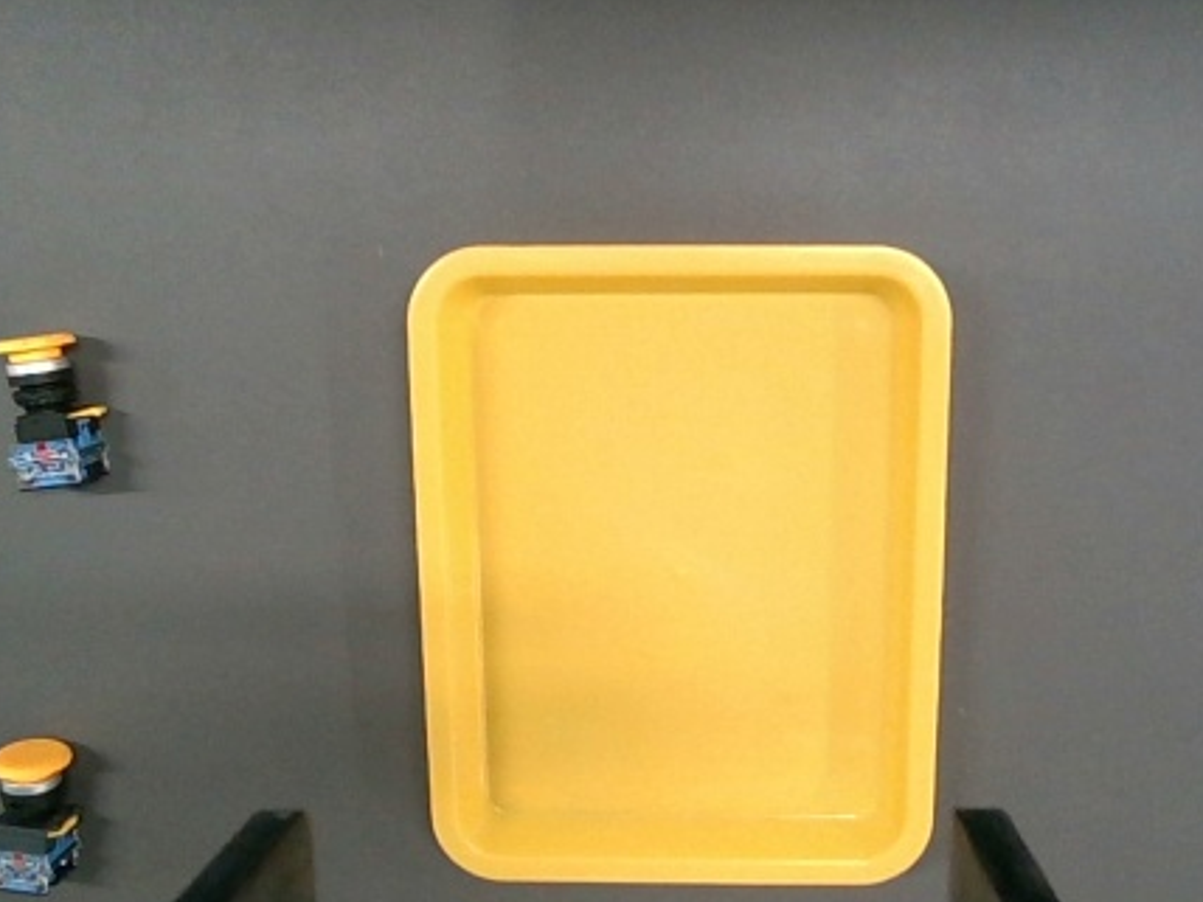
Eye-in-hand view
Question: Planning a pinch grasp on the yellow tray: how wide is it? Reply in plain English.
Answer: About 26.5 cm, judging by the image.

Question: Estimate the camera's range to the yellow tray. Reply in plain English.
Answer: Around 56.9 cm.

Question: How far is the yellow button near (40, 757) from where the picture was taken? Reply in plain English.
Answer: Depth: 59.5 cm.

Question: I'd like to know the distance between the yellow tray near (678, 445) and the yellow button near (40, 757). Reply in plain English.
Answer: It comes to 39.3 cm.

